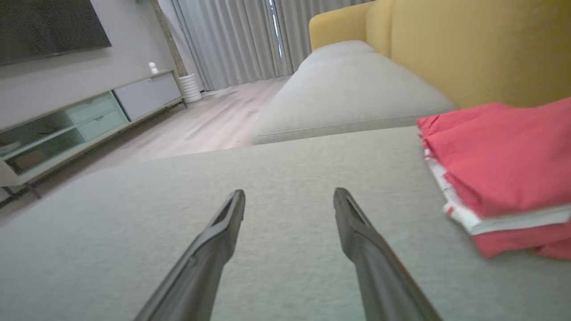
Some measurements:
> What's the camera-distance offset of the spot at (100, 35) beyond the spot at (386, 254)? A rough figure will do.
about 2.03m
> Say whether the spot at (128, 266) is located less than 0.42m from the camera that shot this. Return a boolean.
true
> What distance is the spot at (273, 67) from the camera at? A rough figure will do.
about 3.46m
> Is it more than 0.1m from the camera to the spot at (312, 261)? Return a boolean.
true
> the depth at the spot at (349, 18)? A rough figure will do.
about 2.18m
